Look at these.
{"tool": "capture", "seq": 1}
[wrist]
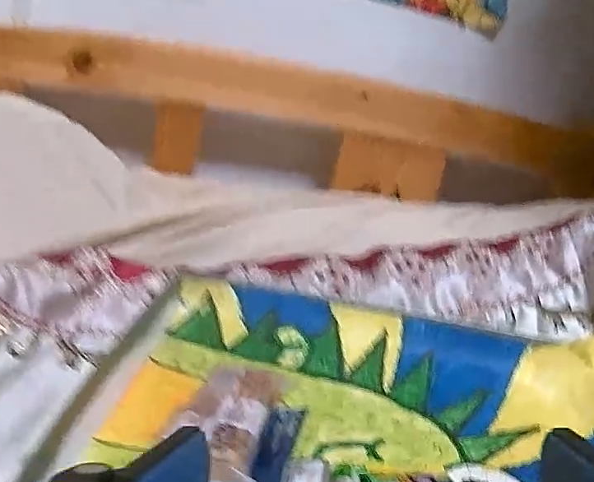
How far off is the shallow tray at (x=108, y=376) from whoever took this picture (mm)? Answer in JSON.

{"answer_mm": 358}

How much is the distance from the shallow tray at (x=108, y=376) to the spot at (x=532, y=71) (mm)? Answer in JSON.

{"answer_mm": 589}

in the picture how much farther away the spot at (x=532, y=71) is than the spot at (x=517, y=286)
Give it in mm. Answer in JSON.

{"answer_mm": 172}

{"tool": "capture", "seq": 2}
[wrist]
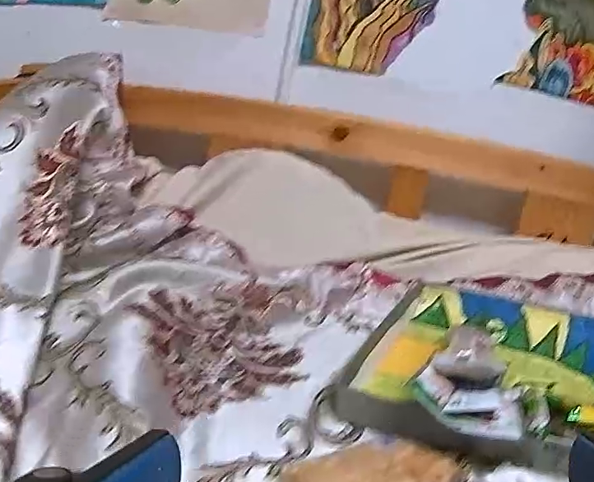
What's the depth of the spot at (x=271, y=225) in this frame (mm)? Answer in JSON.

{"answer_mm": 728}

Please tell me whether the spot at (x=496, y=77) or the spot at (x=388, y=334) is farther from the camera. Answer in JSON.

{"answer": "spot at (x=496, y=77)"}

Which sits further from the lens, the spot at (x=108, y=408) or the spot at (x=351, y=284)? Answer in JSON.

{"answer": "spot at (x=351, y=284)"}

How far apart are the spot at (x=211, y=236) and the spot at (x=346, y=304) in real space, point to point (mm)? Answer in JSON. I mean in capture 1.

{"answer_mm": 133}

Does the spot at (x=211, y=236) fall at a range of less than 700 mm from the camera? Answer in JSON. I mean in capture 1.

{"answer": true}

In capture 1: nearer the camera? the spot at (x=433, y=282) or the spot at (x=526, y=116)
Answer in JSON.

{"answer": "spot at (x=433, y=282)"}

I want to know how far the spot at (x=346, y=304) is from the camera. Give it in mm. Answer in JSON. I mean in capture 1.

{"answer_mm": 455}

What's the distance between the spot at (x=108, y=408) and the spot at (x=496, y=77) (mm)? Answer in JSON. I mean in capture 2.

{"answer_mm": 700}

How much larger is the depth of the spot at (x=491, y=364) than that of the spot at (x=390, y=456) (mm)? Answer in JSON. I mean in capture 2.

{"answer_mm": 70}

